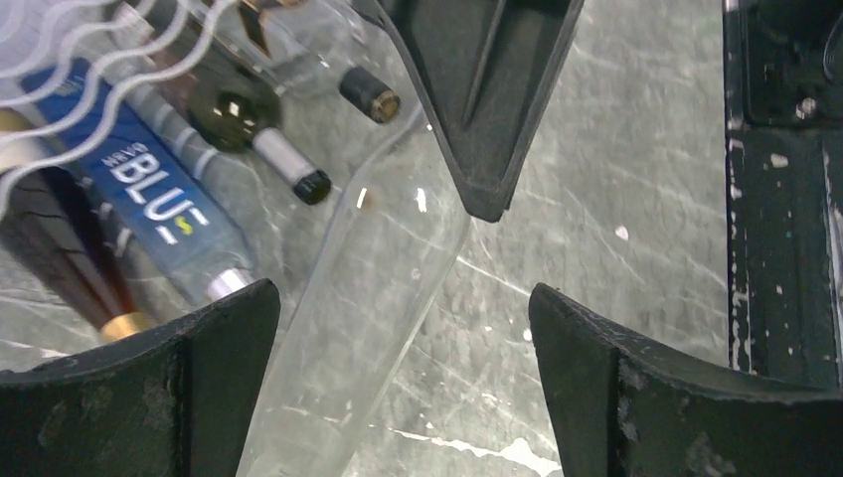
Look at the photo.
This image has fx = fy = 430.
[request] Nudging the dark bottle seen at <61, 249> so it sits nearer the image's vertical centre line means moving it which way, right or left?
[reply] Right
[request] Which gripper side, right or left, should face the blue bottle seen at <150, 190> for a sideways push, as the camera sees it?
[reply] Left
